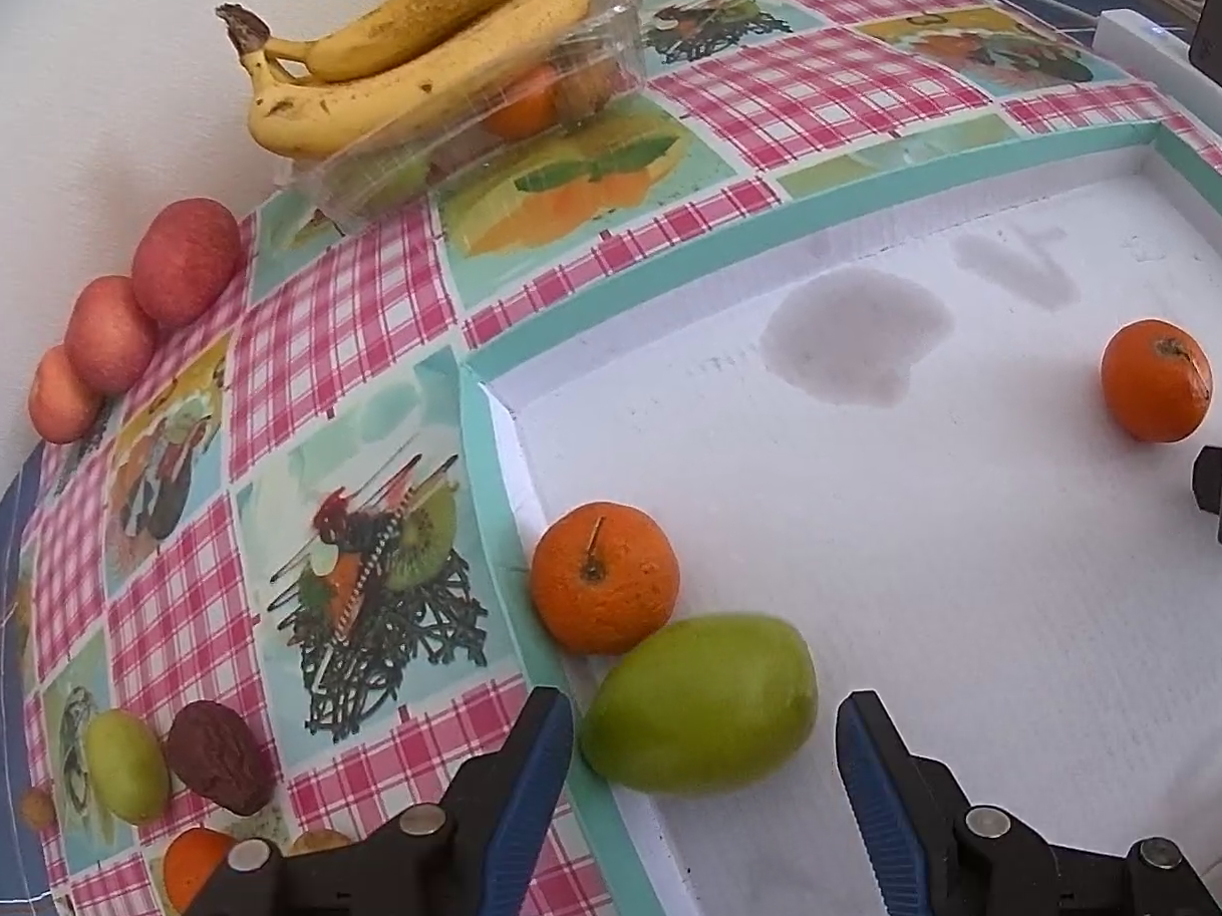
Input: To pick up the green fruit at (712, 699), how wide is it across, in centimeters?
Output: 4.6 centimeters
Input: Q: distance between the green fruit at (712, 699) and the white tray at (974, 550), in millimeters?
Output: 82 millimeters
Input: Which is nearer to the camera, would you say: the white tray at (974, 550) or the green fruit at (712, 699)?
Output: the green fruit
